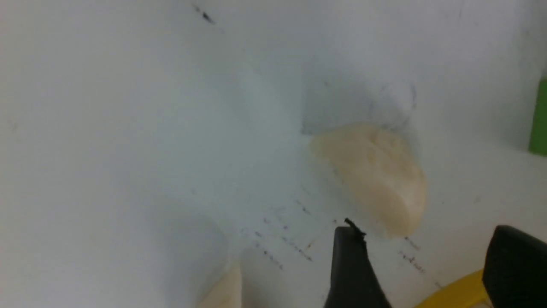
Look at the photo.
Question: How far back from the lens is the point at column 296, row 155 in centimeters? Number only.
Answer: 15.3

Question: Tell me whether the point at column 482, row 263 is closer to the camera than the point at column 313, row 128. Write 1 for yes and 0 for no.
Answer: 0

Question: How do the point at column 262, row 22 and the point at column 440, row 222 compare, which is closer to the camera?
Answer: point at column 262, row 22

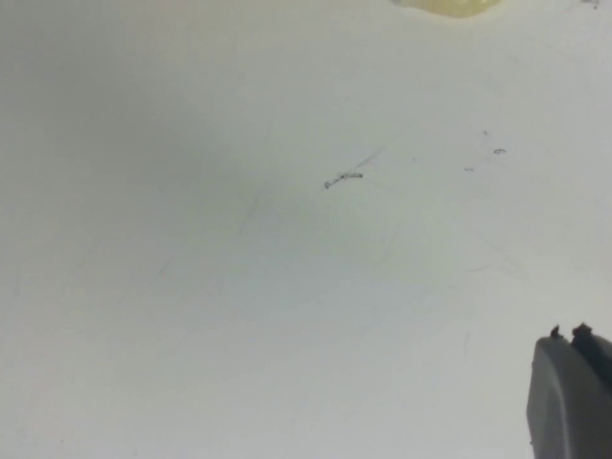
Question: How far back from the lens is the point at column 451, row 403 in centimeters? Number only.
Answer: 21.2

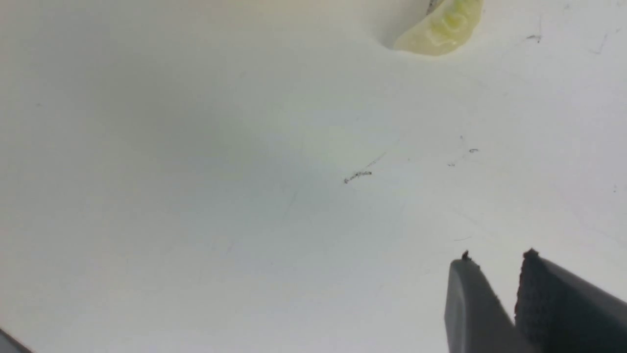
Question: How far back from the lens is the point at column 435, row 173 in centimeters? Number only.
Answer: 24.1

